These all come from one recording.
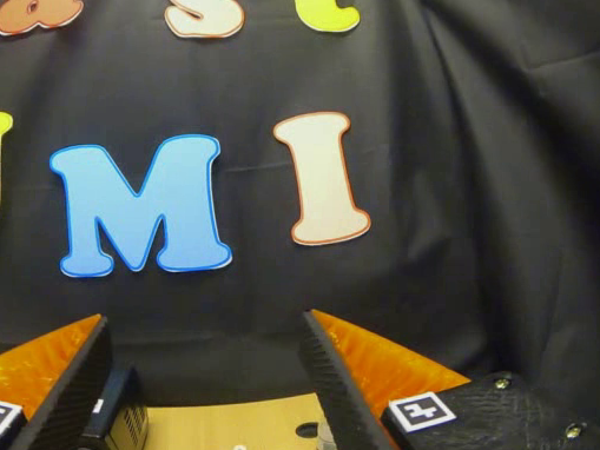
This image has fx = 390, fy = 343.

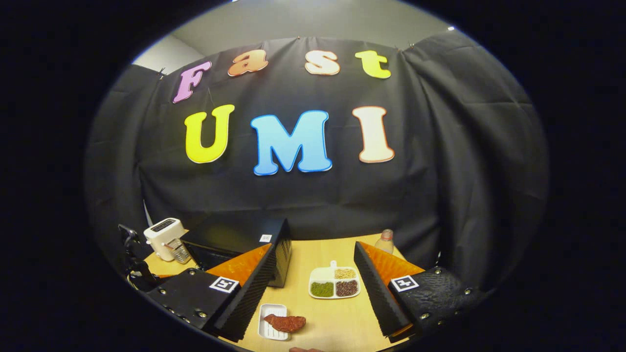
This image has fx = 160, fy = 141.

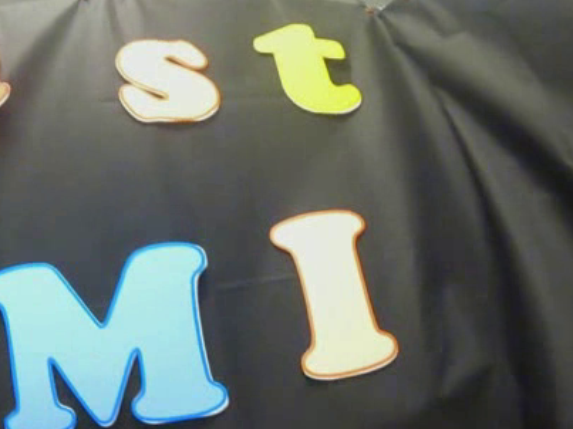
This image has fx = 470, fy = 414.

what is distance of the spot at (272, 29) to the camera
38.7 in

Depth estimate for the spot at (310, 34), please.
39.8 in

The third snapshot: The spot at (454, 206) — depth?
34.5 in

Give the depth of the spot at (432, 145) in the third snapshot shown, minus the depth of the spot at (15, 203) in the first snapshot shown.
13.4 in

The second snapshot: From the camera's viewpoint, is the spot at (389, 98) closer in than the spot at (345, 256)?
no

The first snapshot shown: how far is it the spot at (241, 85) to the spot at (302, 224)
13.8 in

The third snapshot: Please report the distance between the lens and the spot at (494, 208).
33.6 in

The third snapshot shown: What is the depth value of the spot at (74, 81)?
29.3 in

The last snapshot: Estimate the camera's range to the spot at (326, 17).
42.5 in

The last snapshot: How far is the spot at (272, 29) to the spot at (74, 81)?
18.5 in

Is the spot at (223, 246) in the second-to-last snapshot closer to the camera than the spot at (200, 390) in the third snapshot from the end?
yes

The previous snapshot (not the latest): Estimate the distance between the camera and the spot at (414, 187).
25.5 in

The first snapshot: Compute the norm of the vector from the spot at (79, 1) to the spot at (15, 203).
20.9 in

